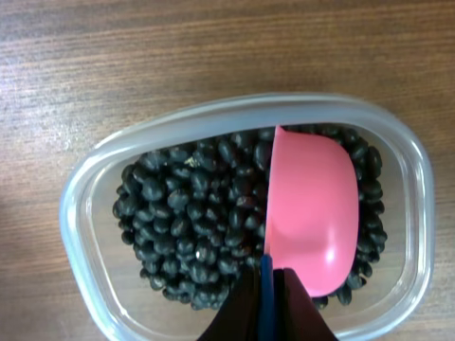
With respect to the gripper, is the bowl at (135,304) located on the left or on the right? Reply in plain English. Left, no doubt.
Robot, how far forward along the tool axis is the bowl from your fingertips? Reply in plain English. Approximately 9.0 centimeters.
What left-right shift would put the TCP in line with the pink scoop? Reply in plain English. Approximately 1.7 centimeters right.
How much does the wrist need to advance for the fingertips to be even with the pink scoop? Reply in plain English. The pink scoop is 3.1 centimeters ahead.
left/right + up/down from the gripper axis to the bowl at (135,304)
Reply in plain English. It's 9.9 centimeters left and 11.2 centimeters down in the gripper's frame.
